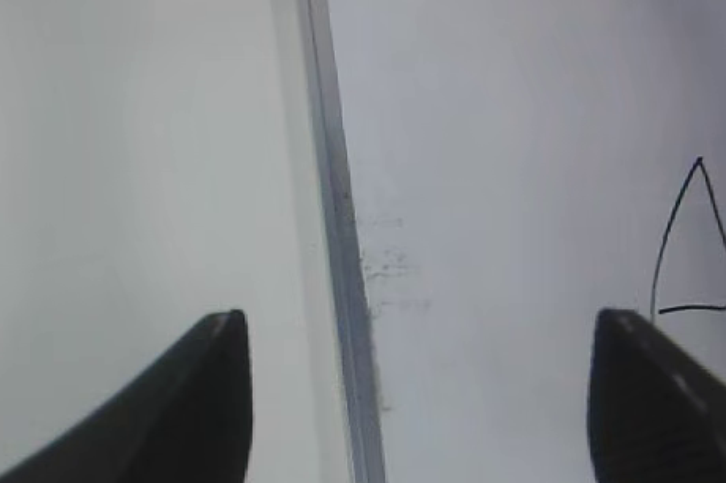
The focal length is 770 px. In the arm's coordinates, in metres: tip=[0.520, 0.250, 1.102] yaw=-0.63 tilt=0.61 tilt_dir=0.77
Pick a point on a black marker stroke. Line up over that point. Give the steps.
Black marker stroke: pixel (699, 164)
Going straight down, the gripper lands at: (344, 352)
Gap right in the image ≈ 0.206 m
Gap up in the image ≈ 0.110 m
Image right, in the arm's axes = (cos(yaw), sin(yaw)) = (cos(-0.63), sin(-0.63)) = (0.808, -0.589)
Image up, in the arm's axes = (-sin(yaw), cos(yaw)) = (0.589, 0.808)
Move = gap right * image right + gap up * image up = 0.206 * (0.808, -0.589) + 0.110 * (0.589, 0.808) = (0.231, -0.032) m
Goal = tip + move = (0.520, 0.250) + (0.231, -0.032) = (0.751, 0.218) m
Distance to move = sqrt(0.231^2 + (-0.032)^2) = 0.233 m
Already lined up (within 0.02 m)? 0.233 >= 0.02, so no
